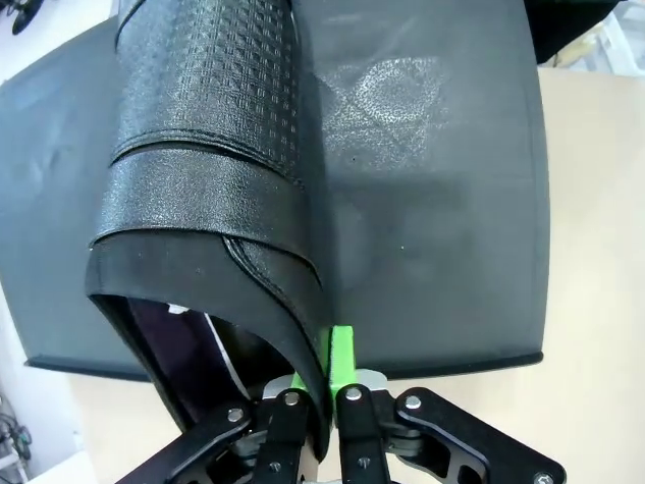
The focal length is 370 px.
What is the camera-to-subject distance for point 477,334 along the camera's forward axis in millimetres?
196

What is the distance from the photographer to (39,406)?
1.471 meters

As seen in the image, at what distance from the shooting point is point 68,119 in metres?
0.205

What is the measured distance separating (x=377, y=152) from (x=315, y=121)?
0.036 m

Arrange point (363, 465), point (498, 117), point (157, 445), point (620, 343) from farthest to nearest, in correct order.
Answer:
point (157, 445), point (620, 343), point (498, 117), point (363, 465)

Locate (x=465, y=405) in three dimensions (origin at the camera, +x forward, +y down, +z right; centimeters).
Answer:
(25.7, 12.8, 11.3)

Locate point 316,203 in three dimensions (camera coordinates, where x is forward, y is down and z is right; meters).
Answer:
(0.196, -0.021, -0.003)

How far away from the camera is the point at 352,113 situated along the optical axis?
18.2 centimetres

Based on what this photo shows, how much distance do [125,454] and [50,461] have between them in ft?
6.906

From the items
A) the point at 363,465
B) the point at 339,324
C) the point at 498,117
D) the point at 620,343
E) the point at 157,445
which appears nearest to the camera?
the point at 363,465

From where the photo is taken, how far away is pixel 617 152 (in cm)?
23.8

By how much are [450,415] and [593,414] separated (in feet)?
0.884

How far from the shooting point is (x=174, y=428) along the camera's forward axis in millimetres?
299

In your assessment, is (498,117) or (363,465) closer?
(363,465)

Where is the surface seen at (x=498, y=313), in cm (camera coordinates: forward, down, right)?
(19.2, 4.0, 10.0)

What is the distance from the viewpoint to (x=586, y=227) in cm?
24.3

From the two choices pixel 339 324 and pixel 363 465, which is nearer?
pixel 363 465

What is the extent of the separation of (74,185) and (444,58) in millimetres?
248

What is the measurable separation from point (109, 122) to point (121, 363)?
0.172 meters

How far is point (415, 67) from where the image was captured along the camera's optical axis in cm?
17.1

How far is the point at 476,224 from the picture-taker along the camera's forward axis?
7.24 inches

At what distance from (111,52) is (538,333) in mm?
318

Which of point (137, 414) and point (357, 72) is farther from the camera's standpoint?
point (137, 414)
